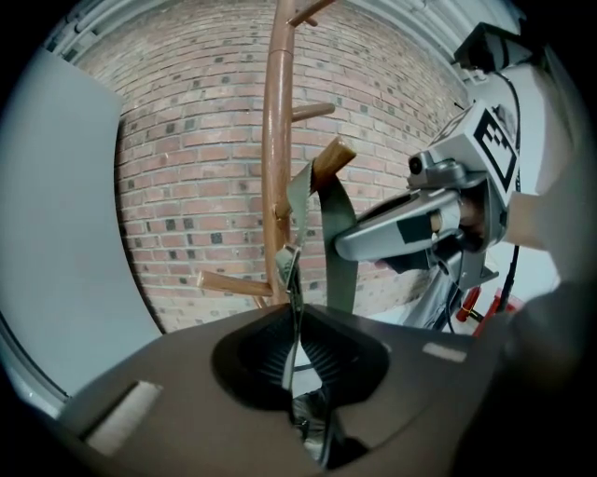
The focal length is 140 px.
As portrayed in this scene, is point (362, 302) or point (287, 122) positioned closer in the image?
point (287, 122)

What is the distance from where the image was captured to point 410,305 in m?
0.815

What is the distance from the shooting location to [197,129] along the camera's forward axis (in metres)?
0.338

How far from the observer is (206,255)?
0.468 m

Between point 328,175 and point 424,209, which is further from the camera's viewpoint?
point 328,175

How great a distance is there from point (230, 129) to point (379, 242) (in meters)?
0.528

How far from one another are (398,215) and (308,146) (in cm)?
45.9

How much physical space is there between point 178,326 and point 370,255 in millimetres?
924

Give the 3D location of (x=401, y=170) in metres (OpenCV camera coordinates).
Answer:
(0.482, -0.316, 0.532)

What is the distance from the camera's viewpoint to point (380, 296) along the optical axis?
28.60 inches

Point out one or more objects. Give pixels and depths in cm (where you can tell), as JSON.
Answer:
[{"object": "curving brick wall", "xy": [196, 140], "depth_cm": 34.9}, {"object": "tall wooden coat rack", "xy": [276, 140], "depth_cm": 12.3}, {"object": "bag strap", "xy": [293, 307]}]

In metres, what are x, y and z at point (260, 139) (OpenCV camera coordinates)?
(-0.122, -0.322, 0.396)

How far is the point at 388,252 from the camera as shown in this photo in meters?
0.093

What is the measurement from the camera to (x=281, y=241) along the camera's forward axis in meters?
0.151

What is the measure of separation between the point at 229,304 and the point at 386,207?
2.160ft

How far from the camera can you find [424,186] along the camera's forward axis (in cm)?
10.0

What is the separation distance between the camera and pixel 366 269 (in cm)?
63.7

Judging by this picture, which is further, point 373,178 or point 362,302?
point 362,302
